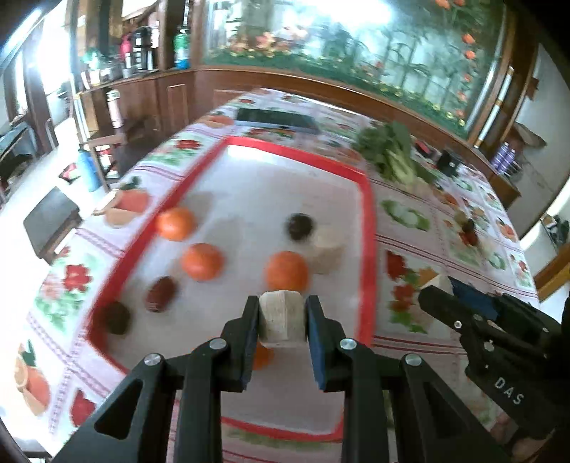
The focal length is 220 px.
### Please tell me the depth of the red-rimmed white tray at 367,228 as seen from the camera.
21.2 cm

### Please tell me the depth of the surface at 328,110 as seen from the camera.
47.4 cm

### Please tell me the depth of the surface at 385,350 as seen from the camera.
16.5 cm

### Please tell me the depth of the surface at 162,134 as seen from the camera.
86.2 cm

### Please tell me the depth of the surface at 425,155 as seen from the camera.
43.9 cm

### Please tell me the depth of the surface at 124,93 as seen from the camera.
85.6 cm

### Please identify which of the surface at 185,186 and the surface at 134,300 is nearest the camera.
the surface at 134,300

